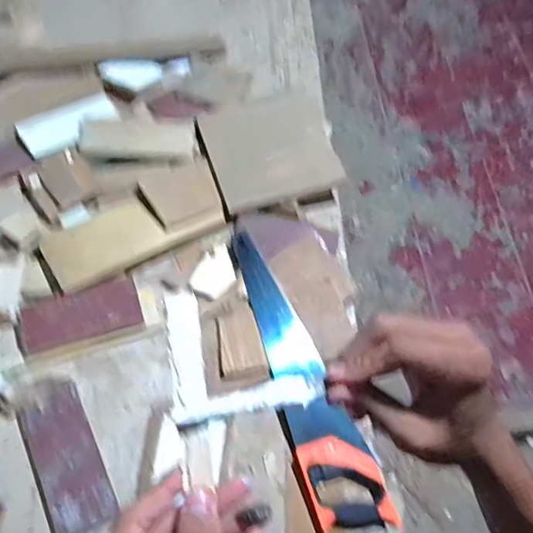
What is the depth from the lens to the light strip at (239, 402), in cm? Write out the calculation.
Opposite edges: (171, 416), (325, 384)
Real span across the line of sight ≈ 9.1 cm
Span in the image = sqrt((325 - 171)^2 + (416 - 384)^2) = 157 px
Focal length ≈ 550 px
Depth = focal length * real span / span in the image = 550 * 9.1 / 157 = 31.9 cm
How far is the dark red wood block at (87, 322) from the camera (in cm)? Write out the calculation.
Opposite edges: (15, 333), (138, 299)
Real span across the line of sight ≈ 21.7 cm
Span in the image = sqrt((138 - 15)^2 + (333 - 299)^2) = 128 px
Depth = focal length * real span / span in the image = 550 * 21.7 / 128 = 93.2 cm
